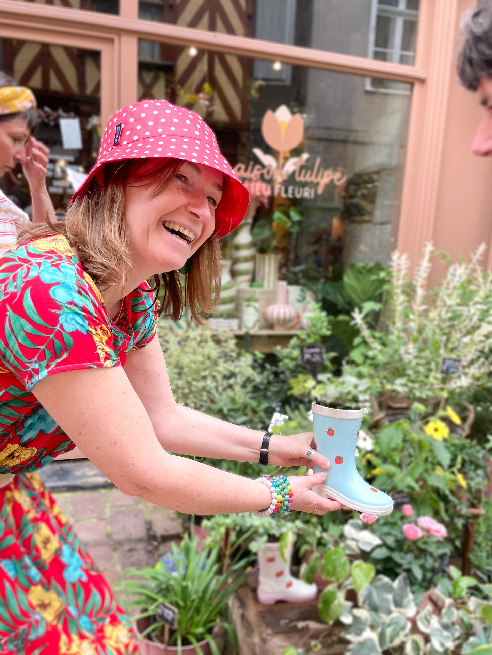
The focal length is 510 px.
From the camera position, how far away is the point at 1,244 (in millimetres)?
1007

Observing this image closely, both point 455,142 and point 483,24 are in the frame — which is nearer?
point 483,24

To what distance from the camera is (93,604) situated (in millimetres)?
1256

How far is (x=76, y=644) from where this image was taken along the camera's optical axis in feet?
3.80

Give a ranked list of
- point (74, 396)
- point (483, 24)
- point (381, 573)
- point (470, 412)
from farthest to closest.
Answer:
point (470, 412) → point (381, 573) → point (483, 24) → point (74, 396)

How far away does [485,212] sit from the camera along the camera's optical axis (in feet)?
11.7

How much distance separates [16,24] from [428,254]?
246cm

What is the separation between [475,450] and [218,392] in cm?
128

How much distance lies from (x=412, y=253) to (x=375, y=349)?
1.14 metres

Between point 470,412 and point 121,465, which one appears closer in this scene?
point 121,465

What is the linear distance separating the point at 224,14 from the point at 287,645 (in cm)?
320

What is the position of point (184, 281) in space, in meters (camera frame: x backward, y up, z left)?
(-1.19, 0.11, 0.14)

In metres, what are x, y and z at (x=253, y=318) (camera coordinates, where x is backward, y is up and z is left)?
(-3.54, 0.06, -0.05)

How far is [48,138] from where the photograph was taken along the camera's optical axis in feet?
9.74

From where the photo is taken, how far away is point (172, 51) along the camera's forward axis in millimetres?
3010

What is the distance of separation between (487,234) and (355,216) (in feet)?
3.02

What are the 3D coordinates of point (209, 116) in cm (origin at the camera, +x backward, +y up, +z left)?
(-322, 132, 23)

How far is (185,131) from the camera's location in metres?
0.84

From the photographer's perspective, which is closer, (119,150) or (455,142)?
(119,150)

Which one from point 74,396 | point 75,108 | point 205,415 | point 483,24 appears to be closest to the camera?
point 74,396

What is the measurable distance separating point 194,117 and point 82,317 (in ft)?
1.34

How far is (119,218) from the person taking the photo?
866mm

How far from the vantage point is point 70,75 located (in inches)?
114
